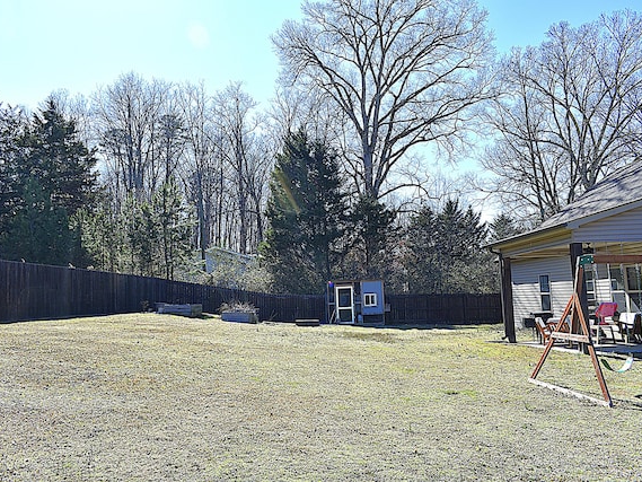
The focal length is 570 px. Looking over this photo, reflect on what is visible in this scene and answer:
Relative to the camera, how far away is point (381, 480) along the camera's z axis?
12.5 ft

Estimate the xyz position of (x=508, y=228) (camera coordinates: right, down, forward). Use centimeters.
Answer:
(1122, -74, 3424)

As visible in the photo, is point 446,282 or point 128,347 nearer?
point 128,347

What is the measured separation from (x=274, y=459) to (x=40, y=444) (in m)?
1.80

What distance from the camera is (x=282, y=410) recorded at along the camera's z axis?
5.75 m

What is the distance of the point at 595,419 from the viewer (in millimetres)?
5683

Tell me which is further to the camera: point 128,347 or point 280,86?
point 280,86

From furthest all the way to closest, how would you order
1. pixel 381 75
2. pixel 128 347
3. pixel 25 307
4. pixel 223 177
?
pixel 223 177
pixel 381 75
pixel 25 307
pixel 128 347

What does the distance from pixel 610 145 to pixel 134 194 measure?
25.4 m

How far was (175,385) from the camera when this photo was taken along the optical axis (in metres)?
6.59

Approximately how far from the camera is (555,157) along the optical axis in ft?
97.0

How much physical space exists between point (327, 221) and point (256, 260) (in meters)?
4.33

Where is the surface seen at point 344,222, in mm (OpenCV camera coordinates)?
(1190, -910, 28625)

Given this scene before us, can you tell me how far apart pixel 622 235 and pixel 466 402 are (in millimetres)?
6494

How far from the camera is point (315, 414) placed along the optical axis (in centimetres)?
562

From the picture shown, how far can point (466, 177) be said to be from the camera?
3193cm

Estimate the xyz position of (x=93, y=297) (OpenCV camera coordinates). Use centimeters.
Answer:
(-725, 179, 1790)

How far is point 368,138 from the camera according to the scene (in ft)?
101

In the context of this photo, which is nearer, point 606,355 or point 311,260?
point 606,355

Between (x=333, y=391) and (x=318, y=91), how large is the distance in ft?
84.7

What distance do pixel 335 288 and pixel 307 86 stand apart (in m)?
12.3

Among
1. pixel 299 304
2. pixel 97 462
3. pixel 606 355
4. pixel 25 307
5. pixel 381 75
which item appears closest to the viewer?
pixel 97 462

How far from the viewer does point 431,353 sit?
11330 mm
